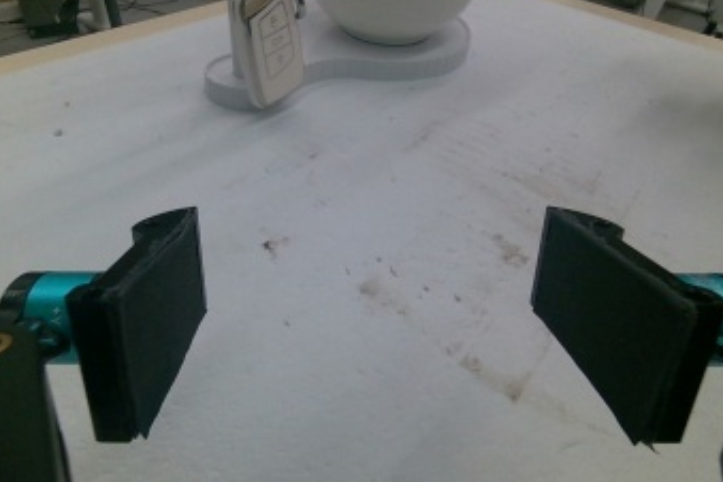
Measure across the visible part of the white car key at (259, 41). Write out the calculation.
Actual span ≈ 4.3 cm
Edges: (234, 42), (300, 40)
Span in the image = √((300 - 234)² + (42 - 40)²) = 66 px
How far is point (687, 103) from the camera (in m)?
0.37
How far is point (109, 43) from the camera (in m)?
0.37
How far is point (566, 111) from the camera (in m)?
0.34
